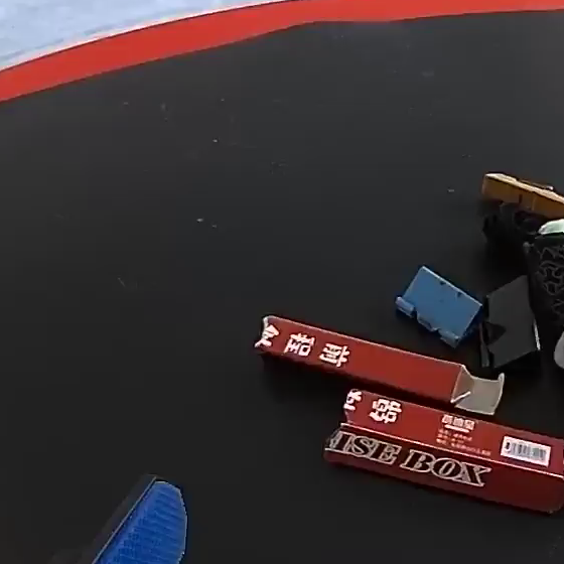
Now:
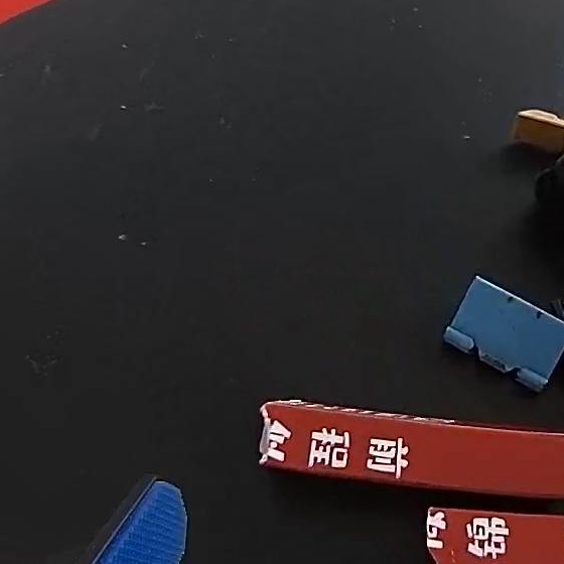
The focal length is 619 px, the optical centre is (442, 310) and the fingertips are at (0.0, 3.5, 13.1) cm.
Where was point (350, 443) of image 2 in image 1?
[314, 344]
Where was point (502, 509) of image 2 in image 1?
[400, 398]
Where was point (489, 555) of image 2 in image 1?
[383, 421]
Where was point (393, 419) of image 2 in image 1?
[345, 337]
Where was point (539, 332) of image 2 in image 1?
[458, 306]
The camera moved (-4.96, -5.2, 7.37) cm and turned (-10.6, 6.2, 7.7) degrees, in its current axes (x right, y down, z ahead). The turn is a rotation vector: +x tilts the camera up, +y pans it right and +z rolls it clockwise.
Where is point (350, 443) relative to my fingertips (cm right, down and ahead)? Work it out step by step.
In image 1: (314, 344)
Lens distortion: small
With the camera's turn undone = (314, 344) rotated by (10.6, -6.2, -7.7) degrees = (240, 251)
Parallax in y = 251 − 443 = -192 px
Pixels from centre = 251 − 310 = -59 px
Depth = (focal length × move down − pixels from centre × move ahead) ÷ parallax = (619 × (-5.2) − (-59) × 7.37) ÷ (-192) = (-3218.8 − (-434.83)) ÷ (-192) = -2783.97 ÷ (-192) = 14.5 cm
Right of the camera = (x − centre x) × depth ÷ focal length = (350 − 442) × 14.5 ÷ 619 = -2.2 cm
Down from the camera = (y − centre y) × depth ÷ focal length = (443 − 310) × 14.5 ÷ 619 = 3.1 cm
From the fingertips = (right, down, depth) − fingertips = (-2.2, 3.1, 14.5) − (0.0, 3.5, 13.1) = (-2.2, -0.4, 1.4) cm
Would the fingertips close on that exact spot? maybe
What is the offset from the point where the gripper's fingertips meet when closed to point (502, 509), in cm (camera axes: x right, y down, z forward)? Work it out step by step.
In image 1: (400, 398)
Lens distortion: small
With the camera's turn undone = (400, 398) rotated by (10.6, -6.2, -7.7) degrees = (337, 293)
Parallax in y = 293 − 509 = -216 px
Pixels from centre = 293 − 310 = -17 px
Depth = (focal length × move down − pixels from centre × move ahead) ÷ parallax = (619 × (-5.2) − (-17) × 7.37) ÷ (-216) = (-3218.8 − (-125.29)) ÷ (-216) = -3093.51 ÷ (-216) = 14.3 cm
Right of the camera ≈ 1.5 cm
Down from the camera ≈ 4.8 cm
From the fingertips = (right, down, depth) − fingertips = (1.5, 4.8, 14.3) − (0.0, 3.5, 13.1) = (1.5, 1.3, 1.2) cm
Would the fingertips close on that exact spot? maybe
